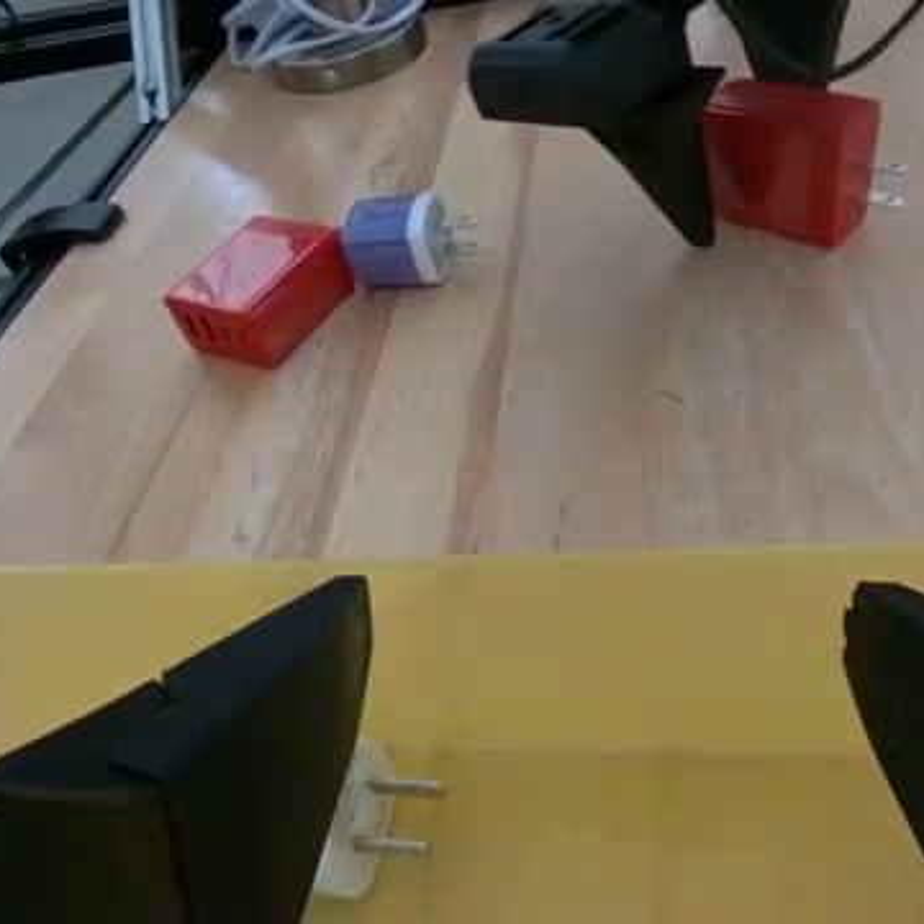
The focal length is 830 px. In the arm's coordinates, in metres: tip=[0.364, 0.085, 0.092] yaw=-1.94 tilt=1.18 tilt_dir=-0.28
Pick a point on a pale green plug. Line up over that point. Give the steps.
Pale green plug: pixel (360, 822)
Going straight down, the gripper lands at: (664, 869)
Gap right in the picture ≈ -0.060 m
Gap up in the picture ≈ 0.007 m
Picture right, in the arm's axes = (cos(yaw), sin(yaw)) = (cos(-1.94), sin(-1.94)) = (-0.361, -0.933)
Picture up, in the arm's axes = (-sin(yaw), cos(yaw)) = (0.933, -0.361)
Move = gap right × picture right + gap up × picture up = -0.060 × (-0.361, -0.933) + 0.007 × (0.933, -0.361) = (0.028, 0.053) m
New position = tip + move = (0.364, 0.085) + (0.028, 0.053) = (0.392, 0.138) m
Length of the move = √(0.028² + 0.053²) = 0.060 m
Lined up before the move (within 0.02 m)? 0.060 ≥ 0.02, so no
